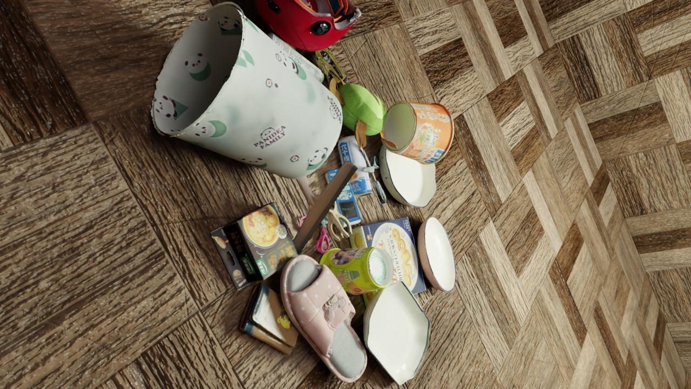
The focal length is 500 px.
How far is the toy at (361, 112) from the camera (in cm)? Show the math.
Opposite edges: (333, 77), (374, 135)
Real size across the line of sight ≈ 15.6 cm
Size in pixels = √((374 − 333)² + (135 − 77)²) = 71 px
Depth = focal length × real size ÷ size in pixels = 500 × 15.6 ÷ 71 = 109.9 cm
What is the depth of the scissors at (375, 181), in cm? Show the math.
Opposite edges: (360, 146), (384, 203)
Real size across the line of sight ≈ 14.2 cm
Size in pixels = √((384 − 360)² + (203 − 146)²) = 62 px
Depth = focal length × real size ÷ size in pixels = 500 × 14.2 ÷ 62 = 114.5 cm
